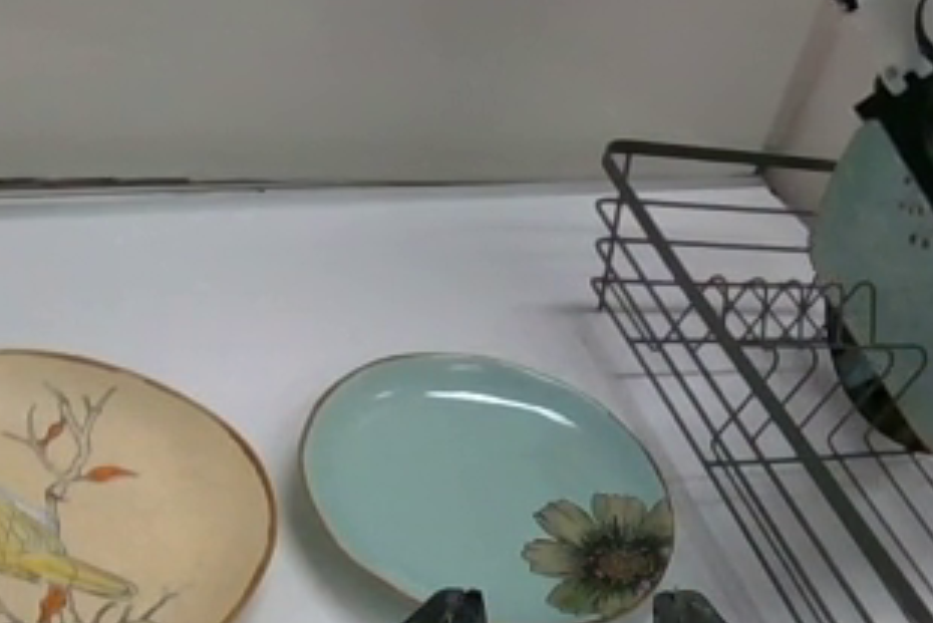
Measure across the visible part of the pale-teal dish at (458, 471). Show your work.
Physical span ≈ 19.2 cm
Opposite edges: (311, 424), (666, 556)
Apparent span = √((666 − 311)² + (556 − 424)²) = 379 px
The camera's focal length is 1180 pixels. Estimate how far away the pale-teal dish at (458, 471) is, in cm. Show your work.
Distance = focal length × physical span / apparent span = 1180 × 19.2 / 379 = 59.8 cm
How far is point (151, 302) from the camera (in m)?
0.636
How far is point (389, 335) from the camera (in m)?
0.687
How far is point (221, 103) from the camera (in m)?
0.718
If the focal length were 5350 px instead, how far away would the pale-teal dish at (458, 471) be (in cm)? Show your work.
Distance = focal length × physical span / apparent span = 5350 × 19.2 / 379 = 271.0 cm
